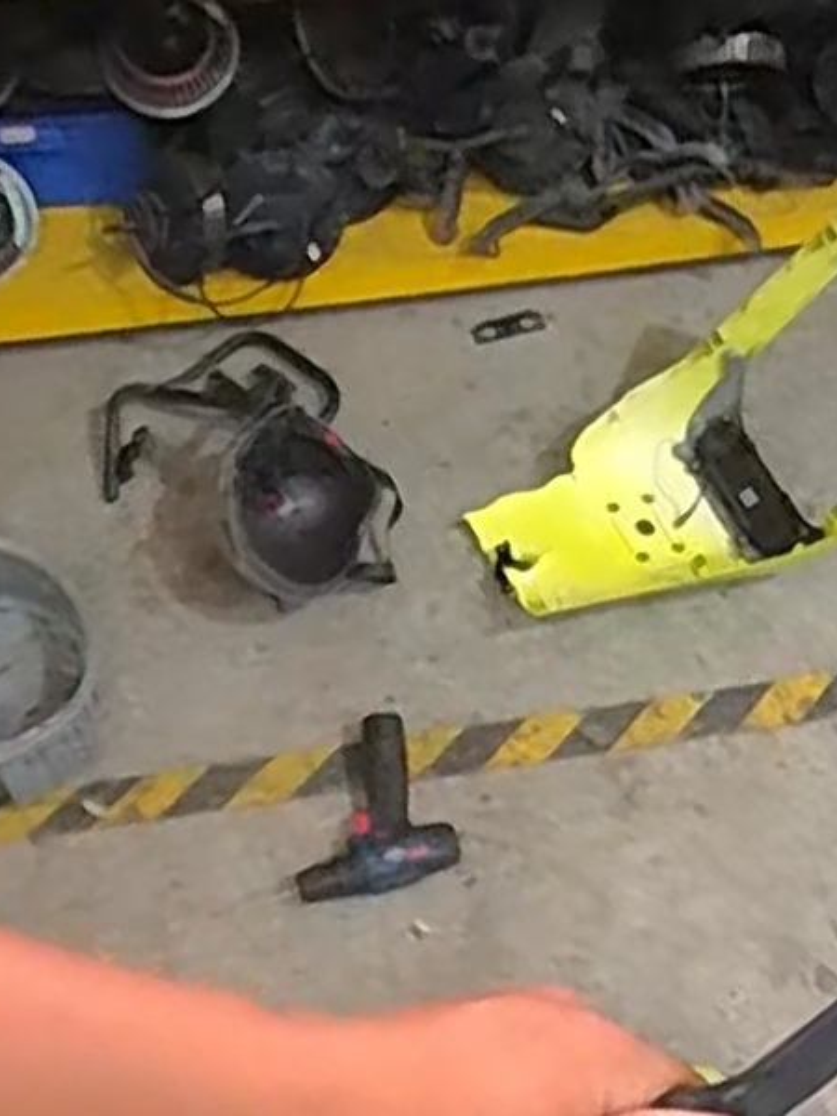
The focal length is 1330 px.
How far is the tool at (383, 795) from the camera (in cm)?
151.7
